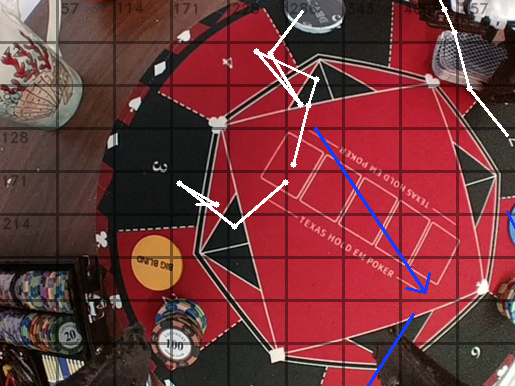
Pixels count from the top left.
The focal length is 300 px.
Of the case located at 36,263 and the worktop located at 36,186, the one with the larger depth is the worktop.
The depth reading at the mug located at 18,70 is 17.8 cm.
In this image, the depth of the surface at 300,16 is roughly 25.4 cm.
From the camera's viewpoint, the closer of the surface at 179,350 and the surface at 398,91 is the surface at 179,350.
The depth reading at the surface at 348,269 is 23.6 cm.
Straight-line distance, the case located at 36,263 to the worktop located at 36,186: 9.1 cm.
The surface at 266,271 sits 24.1 cm from the camera.
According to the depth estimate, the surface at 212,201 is 25.1 cm from the camera.
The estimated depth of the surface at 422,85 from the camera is 24.5 cm.
